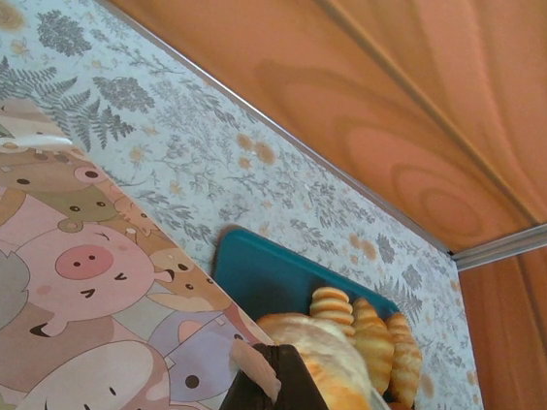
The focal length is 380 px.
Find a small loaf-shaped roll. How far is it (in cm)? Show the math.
Location: (372, 336)
Edges: (355, 302), (390, 377)
Apparent span = √((390 − 355)² + (377 − 302)²) = 83 px
Physical span ≈ 11.3 cm
Depth = focal length × physical span ÷ apparent span = 380 × 11.3 ÷ 83 = 51.7 cm
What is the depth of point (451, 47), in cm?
53.7
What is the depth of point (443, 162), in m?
0.724
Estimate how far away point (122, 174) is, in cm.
41.2
